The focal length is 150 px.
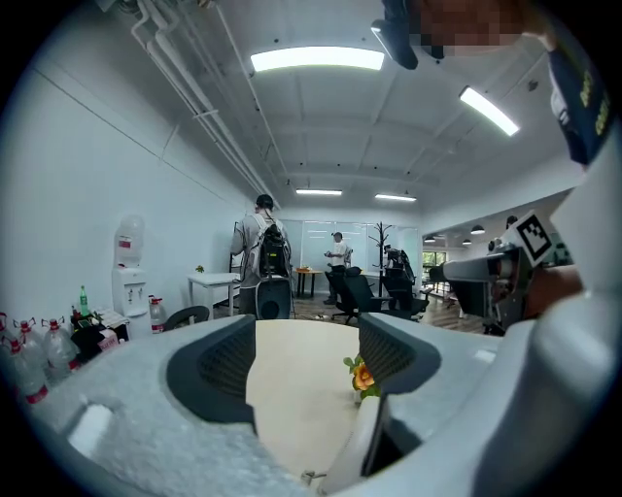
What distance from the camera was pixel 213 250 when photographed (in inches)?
94.92

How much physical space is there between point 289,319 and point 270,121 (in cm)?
342.7

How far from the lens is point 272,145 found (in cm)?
307.0

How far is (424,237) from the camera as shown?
4728 mm

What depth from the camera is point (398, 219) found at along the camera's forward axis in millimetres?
4762

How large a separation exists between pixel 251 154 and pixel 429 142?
4.148 m

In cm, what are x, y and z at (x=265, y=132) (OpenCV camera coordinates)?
(-98.5, -247.0, 266.8)

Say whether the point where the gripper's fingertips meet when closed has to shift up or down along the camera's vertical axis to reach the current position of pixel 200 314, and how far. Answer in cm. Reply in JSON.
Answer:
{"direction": "down", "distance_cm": 46.9}

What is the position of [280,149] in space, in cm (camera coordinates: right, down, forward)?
(-76.7, -242.4, 326.0)

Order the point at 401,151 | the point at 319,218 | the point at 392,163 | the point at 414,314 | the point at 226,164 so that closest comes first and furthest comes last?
the point at 414,314, the point at 226,164, the point at 401,151, the point at 392,163, the point at 319,218

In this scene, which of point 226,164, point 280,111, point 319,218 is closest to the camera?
point 280,111

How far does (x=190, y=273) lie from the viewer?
1871mm

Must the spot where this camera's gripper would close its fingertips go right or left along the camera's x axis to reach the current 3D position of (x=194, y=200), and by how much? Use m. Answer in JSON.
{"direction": "left", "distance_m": 1.795}

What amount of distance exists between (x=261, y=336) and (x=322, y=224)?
4.506m

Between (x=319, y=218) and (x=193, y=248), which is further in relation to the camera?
(x=319, y=218)

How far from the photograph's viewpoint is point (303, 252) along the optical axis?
4860 mm

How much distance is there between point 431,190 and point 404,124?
3053 millimetres

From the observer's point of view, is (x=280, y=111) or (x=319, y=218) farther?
(x=319, y=218)

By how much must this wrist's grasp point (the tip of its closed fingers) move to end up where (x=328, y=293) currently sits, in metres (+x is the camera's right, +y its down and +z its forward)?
(0.526, 1.470, 4.368)

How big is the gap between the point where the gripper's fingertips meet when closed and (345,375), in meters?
0.461

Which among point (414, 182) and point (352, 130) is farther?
point (414, 182)

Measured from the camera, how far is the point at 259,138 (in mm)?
2824

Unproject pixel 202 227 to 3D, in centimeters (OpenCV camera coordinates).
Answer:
(-178.6, -29.4, 209.8)

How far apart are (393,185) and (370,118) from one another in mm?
2711

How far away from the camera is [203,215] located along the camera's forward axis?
82.53 inches

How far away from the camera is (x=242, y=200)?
10.904 ft

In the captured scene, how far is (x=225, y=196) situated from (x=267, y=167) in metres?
1.378
